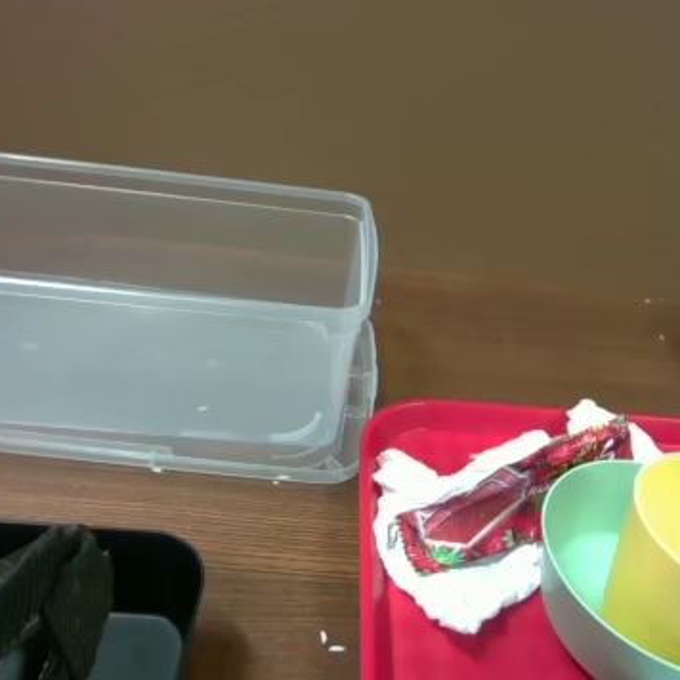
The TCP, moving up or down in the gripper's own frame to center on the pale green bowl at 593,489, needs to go 0.136 meters down.
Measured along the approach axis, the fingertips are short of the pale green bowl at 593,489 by 0.179 meters.
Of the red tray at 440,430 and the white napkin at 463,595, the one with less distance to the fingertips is the white napkin.
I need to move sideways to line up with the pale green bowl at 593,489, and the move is 0.095 meters right.
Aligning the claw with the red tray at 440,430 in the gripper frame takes 0.022 meters right and 0.156 meters down.
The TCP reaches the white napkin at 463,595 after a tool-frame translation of 0.026 meters right, 0.158 meters down and 0.132 meters forward.
